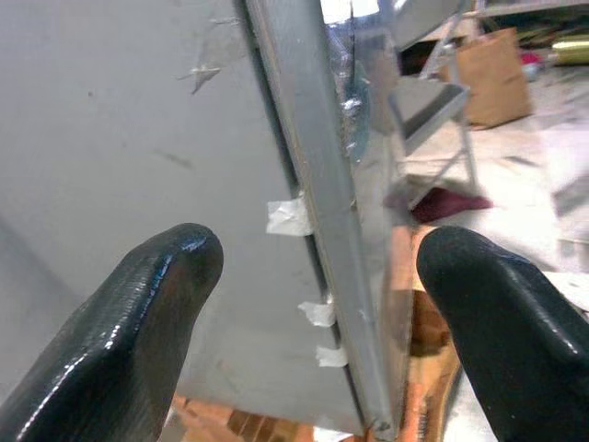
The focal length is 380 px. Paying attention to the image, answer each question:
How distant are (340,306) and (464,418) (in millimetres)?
603

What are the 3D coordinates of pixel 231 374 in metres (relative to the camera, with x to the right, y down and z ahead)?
(-0.102, 0.239, 0.581)

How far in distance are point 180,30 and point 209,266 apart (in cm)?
18.9

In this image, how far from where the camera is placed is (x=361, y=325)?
388mm

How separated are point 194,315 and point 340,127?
0.188m

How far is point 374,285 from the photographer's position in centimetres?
37.1

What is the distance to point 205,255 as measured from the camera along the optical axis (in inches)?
3.60

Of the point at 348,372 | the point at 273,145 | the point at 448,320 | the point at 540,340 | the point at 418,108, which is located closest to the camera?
the point at 540,340

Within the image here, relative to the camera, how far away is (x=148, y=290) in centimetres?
6.6

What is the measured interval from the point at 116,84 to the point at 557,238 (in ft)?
4.014

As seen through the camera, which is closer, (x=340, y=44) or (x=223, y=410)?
(x=340, y=44)

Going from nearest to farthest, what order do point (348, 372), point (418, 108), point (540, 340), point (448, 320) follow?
1. point (540, 340)
2. point (448, 320)
3. point (348, 372)
4. point (418, 108)

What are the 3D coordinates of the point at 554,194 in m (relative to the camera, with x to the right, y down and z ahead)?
(0.856, -0.084, 1.246)

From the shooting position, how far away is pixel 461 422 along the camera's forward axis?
0.771m

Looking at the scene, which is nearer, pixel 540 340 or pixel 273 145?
pixel 540 340

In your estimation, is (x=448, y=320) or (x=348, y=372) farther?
(x=348, y=372)

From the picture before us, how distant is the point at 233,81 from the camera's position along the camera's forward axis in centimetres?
23.8

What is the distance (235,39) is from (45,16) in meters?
0.139

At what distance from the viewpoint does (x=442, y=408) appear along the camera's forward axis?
2.362 ft

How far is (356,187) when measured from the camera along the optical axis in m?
0.286

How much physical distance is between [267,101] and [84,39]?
5.27 inches

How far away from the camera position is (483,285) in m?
0.076

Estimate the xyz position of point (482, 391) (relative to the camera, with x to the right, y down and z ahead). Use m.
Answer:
(0.039, 0.037, 0.079)
